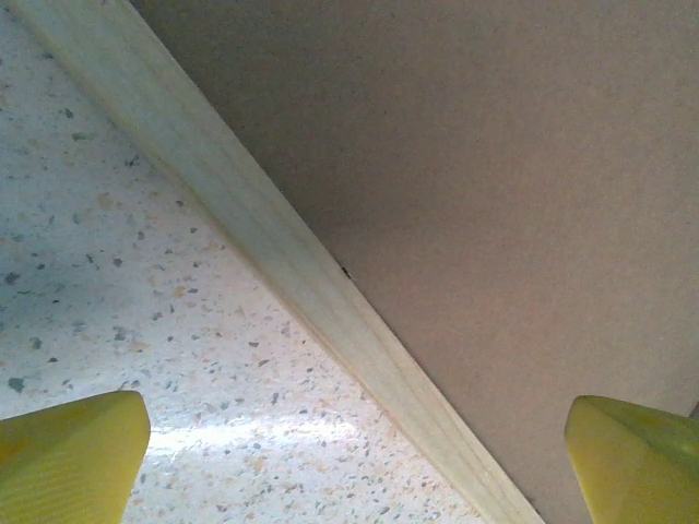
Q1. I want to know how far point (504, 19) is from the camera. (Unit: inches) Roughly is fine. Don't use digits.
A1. Six inches.

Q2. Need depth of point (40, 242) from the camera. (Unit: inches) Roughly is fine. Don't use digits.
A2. Four inches.

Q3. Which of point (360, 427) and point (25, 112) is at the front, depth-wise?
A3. Point (25, 112).

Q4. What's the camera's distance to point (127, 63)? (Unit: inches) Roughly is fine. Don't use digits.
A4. Four inches.

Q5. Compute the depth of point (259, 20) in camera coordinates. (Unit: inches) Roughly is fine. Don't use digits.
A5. Five inches.

